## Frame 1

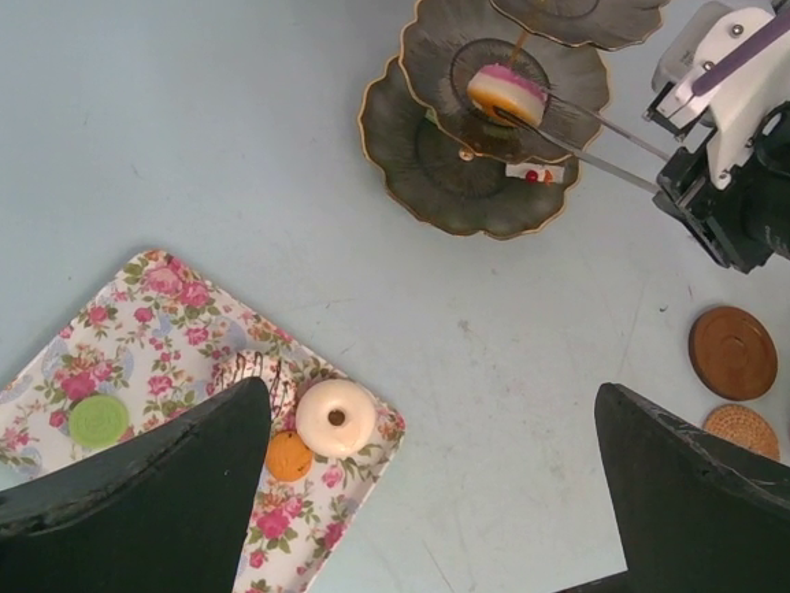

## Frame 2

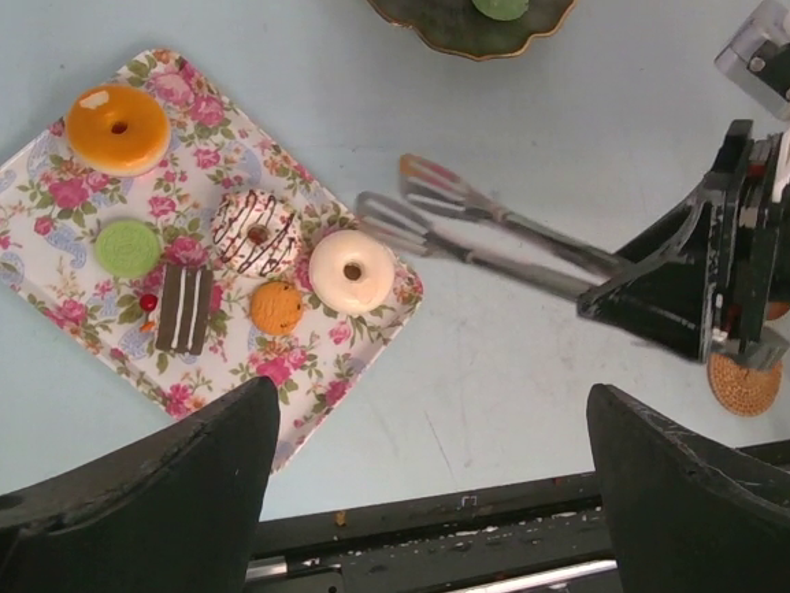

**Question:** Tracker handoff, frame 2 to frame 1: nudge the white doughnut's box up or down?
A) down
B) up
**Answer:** A

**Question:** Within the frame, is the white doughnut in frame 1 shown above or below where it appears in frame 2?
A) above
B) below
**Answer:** B

